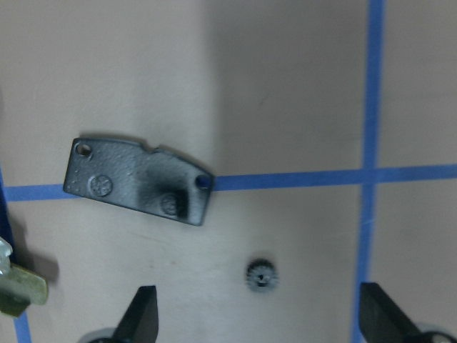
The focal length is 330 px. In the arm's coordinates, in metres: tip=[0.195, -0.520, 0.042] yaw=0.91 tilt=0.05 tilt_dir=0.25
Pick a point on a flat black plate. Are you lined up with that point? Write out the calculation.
Flat black plate: at (139, 180)
Going straight down, the gripper lands at: (245, 242)
Gap right in the image ≈ -0.066 m
Gap up in the image ≈ 0.047 m
Image right, in the arm's axes = (cos(yaw), sin(yaw)) = (cos(0.91), sin(0.91)) = (0.614, 0.790)
Image up, in the arm's axes = (-sin(yaw), cos(yaw)) = (-0.790, 0.614)
Move = gap right × image right + gap up × image up = -0.066 × (0.614, 0.790) + 0.047 × (-0.790, 0.614) = (-0.078, -0.023) m
New position = tip + move = (0.195, -0.520) + (-0.078, -0.023) = (0.117, -0.543) m
Distance to move = √((-0.078)² + (-0.023)²) = 0.081 m
Lined up (within 0.02 m)? 0.081 ≥ 0.02, so no
